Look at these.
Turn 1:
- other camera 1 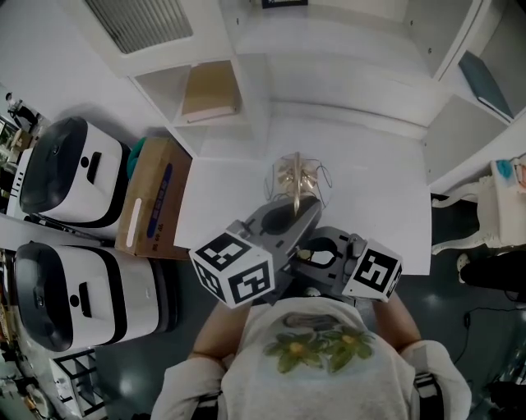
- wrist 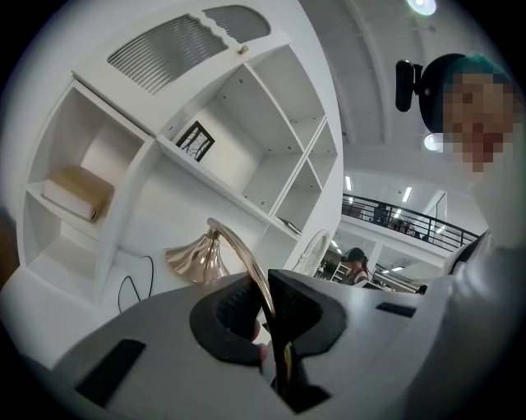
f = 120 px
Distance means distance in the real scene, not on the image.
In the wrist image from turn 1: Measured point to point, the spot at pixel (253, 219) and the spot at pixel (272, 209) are 0.287 m apart.
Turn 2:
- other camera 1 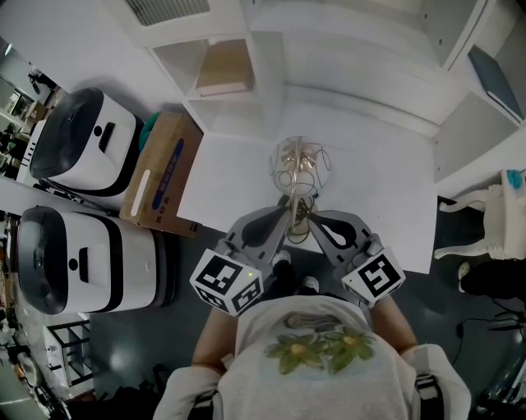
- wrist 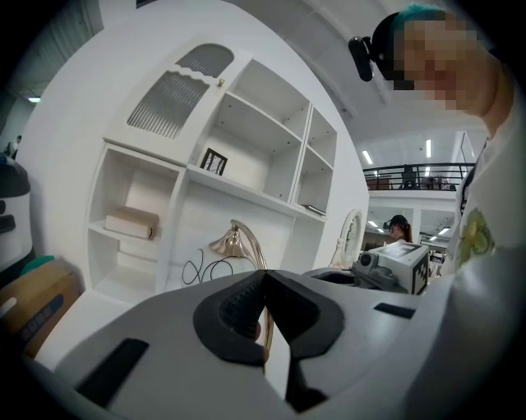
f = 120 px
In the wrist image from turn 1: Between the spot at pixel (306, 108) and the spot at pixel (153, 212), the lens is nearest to the spot at pixel (153, 212).
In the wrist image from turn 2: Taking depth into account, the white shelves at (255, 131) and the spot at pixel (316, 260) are 0.767 m apart.
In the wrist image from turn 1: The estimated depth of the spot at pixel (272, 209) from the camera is 0.451 m.
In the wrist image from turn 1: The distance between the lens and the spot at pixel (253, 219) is 0.717 m.
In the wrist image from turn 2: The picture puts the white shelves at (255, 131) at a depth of 0.547 m.
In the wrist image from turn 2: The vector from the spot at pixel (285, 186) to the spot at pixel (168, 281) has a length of 0.737 m.
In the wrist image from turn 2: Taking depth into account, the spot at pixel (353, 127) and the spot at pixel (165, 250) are 5.672 m apart.
